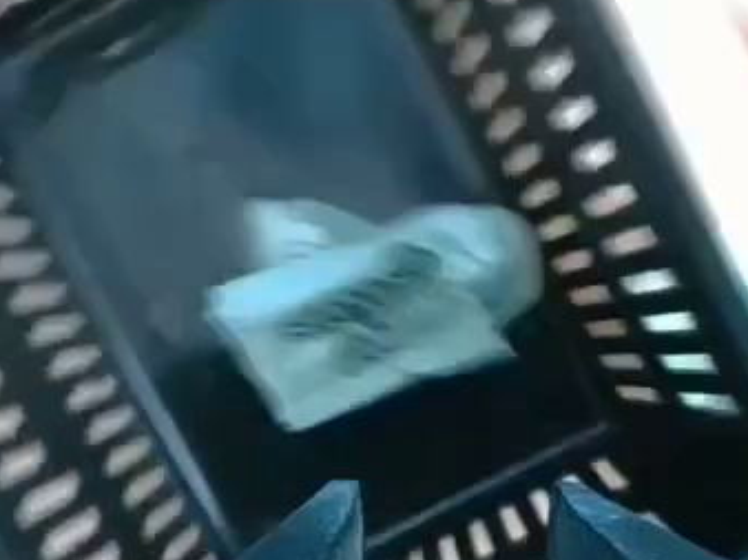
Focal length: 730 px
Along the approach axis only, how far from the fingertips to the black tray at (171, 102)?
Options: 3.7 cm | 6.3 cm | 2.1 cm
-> 6.3 cm
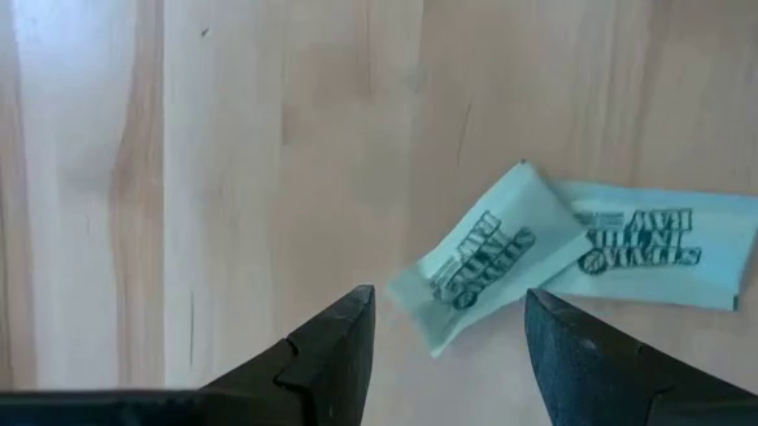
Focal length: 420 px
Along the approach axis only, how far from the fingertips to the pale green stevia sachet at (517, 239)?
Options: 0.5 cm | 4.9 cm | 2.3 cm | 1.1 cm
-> 2.3 cm
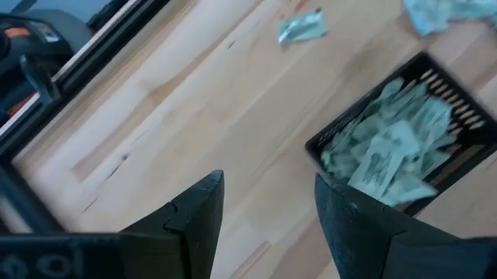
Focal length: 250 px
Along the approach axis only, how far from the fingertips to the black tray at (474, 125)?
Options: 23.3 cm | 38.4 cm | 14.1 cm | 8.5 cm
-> 14.1 cm
